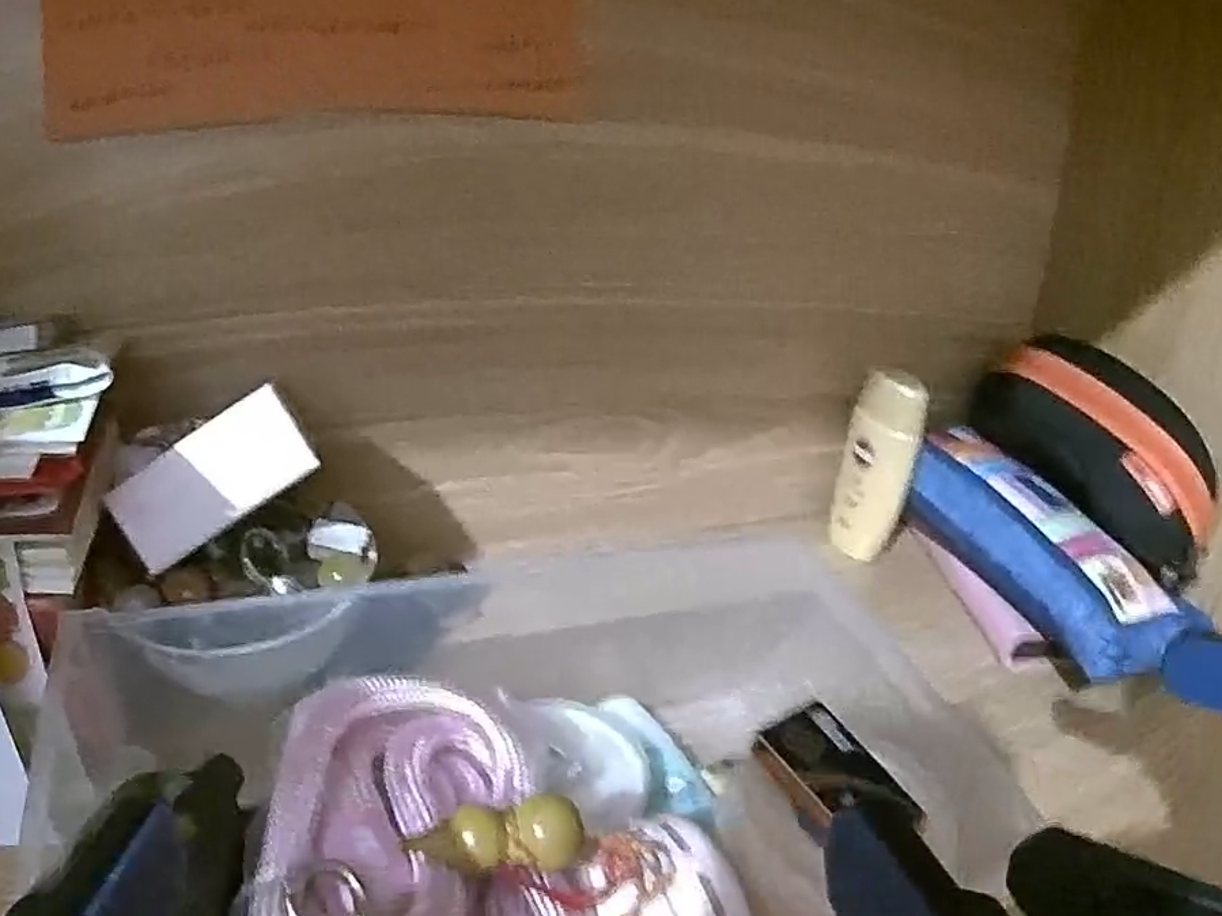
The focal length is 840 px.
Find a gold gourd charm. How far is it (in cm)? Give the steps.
Position in the image: (540, 835)
Edge pixels: (419, 834), (584, 831)
Apparent span = sqrt((584 - 419)**2 + (834 - 831)**2) = 165 px
Actual span ~ 3.8 cm
Distance = focal length * actual span / apparent span = 840 * 3.8 / 165 = 19.3 cm
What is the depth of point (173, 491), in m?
0.265
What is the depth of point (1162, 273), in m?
0.322
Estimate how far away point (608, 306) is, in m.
0.353
